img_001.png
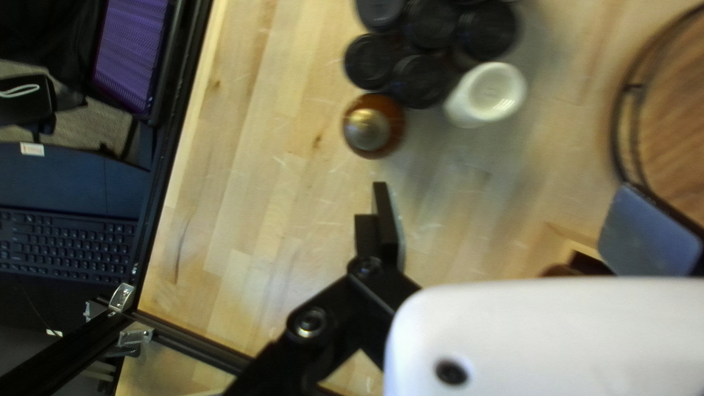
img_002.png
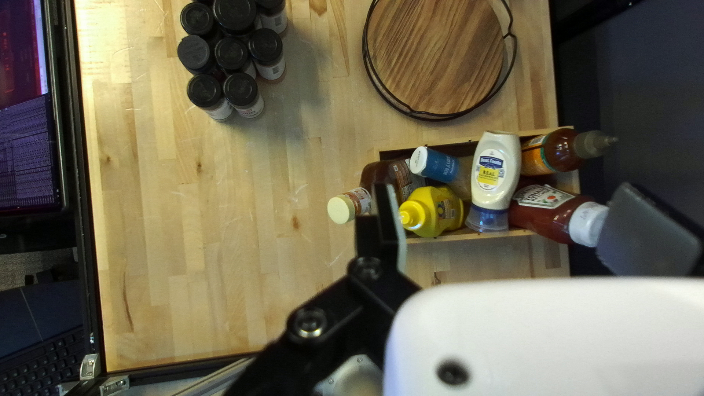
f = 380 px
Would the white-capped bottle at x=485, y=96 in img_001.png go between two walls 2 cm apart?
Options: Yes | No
No
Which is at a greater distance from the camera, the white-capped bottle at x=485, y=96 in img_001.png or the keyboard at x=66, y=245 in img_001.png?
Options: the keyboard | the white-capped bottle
the keyboard
